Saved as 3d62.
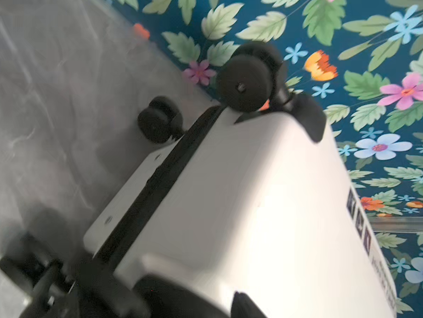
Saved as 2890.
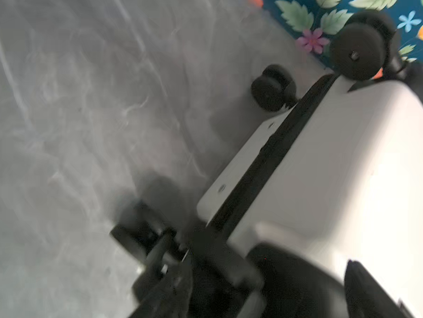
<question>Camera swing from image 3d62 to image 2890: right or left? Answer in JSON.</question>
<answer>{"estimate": "left"}</answer>
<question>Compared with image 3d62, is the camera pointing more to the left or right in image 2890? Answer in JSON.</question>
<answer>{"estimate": "left"}</answer>
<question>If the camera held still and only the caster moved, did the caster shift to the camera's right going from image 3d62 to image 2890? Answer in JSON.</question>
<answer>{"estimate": "yes"}</answer>
